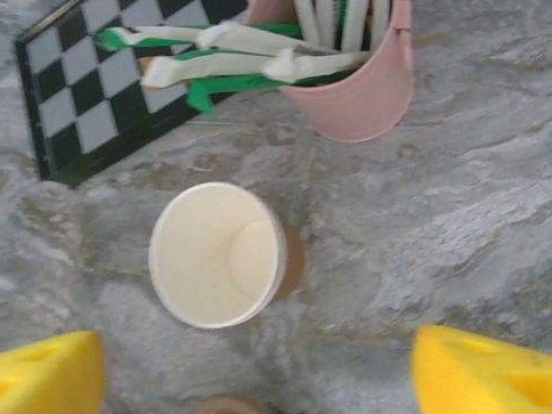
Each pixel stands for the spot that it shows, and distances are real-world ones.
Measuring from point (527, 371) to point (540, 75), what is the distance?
30.8 centimetres

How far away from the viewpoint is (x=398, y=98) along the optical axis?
1.021 ft

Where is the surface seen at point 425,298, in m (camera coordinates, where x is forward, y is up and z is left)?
(0.323, -0.064, -0.105)

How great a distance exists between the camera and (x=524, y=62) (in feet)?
1.058

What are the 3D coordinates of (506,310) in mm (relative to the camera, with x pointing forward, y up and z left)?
(305, -68, -152)

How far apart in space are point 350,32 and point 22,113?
16.86 inches

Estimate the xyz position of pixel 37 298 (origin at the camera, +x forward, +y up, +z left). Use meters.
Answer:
(0.453, -0.095, 0.248)

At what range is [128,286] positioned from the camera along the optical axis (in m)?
0.414

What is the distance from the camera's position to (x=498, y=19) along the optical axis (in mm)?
332

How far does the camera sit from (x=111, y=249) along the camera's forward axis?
428 mm

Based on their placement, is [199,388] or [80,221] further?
[80,221]

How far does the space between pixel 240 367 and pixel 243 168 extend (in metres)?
0.165

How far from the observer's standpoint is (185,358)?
38.2 cm

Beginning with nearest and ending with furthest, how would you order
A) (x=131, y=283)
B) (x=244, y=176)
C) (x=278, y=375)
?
(x=278, y=375), (x=244, y=176), (x=131, y=283)

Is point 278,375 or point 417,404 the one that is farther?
point 278,375

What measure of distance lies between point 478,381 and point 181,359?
34.7 cm

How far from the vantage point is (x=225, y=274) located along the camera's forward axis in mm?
353

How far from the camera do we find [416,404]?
316mm

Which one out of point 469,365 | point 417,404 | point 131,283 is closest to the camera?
point 469,365

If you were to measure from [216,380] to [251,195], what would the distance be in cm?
18.5

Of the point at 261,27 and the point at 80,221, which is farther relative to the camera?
the point at 80,221

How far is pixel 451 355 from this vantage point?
0.080 metres

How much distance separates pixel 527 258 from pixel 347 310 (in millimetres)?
127
